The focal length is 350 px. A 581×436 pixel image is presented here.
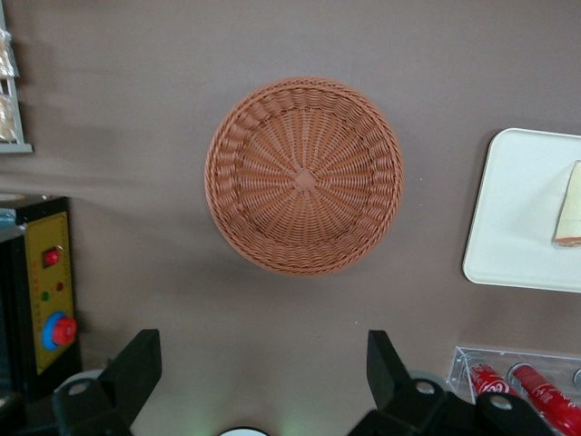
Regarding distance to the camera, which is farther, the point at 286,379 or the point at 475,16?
the point at 286,379

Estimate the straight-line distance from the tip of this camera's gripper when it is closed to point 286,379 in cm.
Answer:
55.0

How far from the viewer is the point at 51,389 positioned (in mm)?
543

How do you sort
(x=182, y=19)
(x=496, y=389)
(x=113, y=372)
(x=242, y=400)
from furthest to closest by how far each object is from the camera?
(x=242, y=400) → (x=496, y=389) → (x=182, y=19) → (x=113, y=372)

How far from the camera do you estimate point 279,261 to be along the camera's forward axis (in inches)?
22.01

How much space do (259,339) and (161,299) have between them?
0.188 meters

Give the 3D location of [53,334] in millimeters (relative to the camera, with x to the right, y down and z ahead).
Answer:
(-364, 170, 531)

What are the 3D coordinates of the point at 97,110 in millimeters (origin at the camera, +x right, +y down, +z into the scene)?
(-303, -175, 543)

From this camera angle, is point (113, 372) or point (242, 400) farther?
point (242, 400)

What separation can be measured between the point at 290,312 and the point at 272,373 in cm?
12.8

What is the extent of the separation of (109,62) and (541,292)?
0.824m

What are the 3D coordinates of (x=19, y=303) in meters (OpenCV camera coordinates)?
(-0.366, 0.109, 0.469)

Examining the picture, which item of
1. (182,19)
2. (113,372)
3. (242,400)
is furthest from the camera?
(242,400)

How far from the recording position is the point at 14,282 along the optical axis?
1.501ft

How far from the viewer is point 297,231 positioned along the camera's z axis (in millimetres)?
586

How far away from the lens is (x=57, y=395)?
0.101m

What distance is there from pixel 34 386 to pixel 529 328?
2.708ft

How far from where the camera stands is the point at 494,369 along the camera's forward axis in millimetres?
666

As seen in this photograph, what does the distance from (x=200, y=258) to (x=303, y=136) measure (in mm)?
267

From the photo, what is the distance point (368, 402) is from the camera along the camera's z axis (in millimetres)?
675

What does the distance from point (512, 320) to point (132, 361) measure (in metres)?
0.709

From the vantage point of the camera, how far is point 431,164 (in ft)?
1.894

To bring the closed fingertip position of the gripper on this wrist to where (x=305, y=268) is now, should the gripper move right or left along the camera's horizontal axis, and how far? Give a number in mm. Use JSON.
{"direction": "right", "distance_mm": 32}

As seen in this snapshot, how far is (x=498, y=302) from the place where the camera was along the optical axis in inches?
25.05

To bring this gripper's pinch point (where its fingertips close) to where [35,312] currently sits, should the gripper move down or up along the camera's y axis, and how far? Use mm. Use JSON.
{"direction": "down", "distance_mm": 75}

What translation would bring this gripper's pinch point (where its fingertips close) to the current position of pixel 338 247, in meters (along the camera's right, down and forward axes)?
(0.085, -0.012, 0.408)

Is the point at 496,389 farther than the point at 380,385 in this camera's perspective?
Yes
